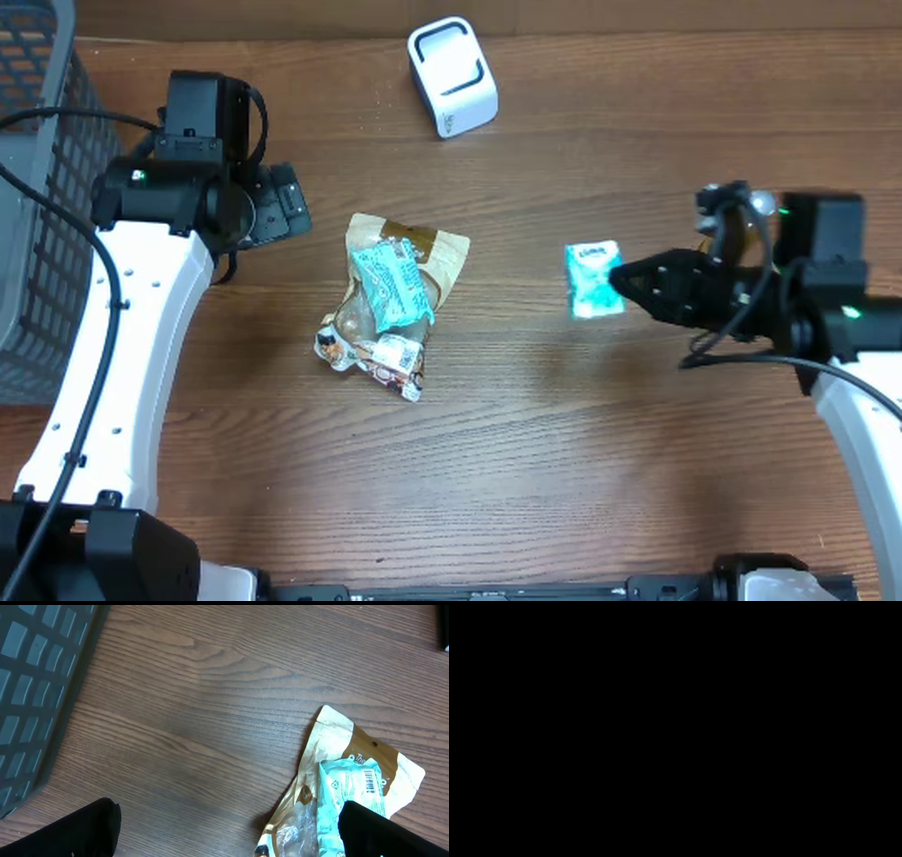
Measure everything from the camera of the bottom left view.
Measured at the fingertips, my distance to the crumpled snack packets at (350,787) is 19.6 cm.
